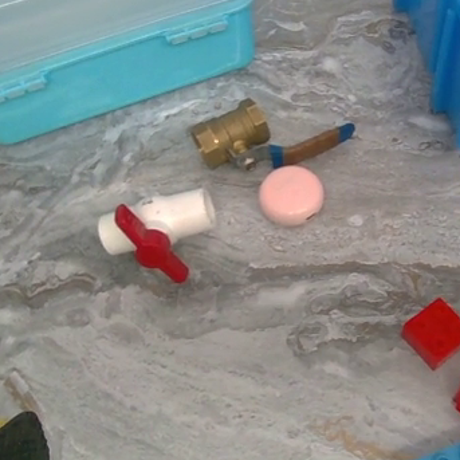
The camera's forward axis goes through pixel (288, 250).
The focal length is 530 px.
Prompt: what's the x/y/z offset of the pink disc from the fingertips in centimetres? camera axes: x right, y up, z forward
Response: (0.2, 7.7, 29.9)

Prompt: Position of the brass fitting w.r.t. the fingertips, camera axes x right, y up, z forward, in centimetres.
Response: (-4.8, 12.4, 31.8)

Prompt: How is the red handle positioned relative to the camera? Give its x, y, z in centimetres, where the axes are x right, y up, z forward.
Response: (-9.1, -0.1, 35.1)

